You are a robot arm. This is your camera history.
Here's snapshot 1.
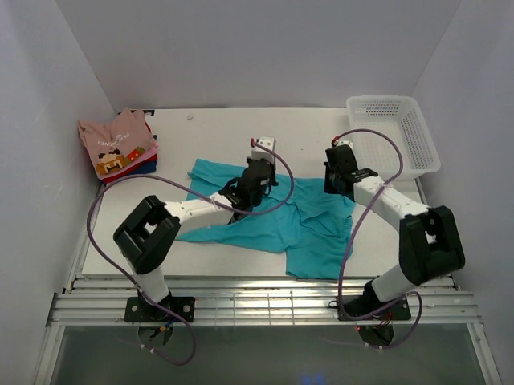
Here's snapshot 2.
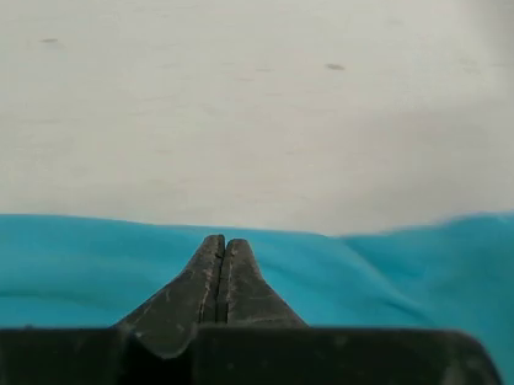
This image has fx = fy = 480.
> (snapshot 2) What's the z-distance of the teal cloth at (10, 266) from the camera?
271 millimeters
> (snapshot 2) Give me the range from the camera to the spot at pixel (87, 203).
298 millimeters
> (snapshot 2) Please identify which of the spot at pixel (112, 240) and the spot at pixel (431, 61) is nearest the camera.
the spot at pixel (112, 240)
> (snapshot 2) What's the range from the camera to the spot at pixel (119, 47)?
353 millimeters
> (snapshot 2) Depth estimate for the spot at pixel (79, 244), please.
283 millimeters
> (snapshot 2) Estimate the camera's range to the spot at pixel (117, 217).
297 millimeters
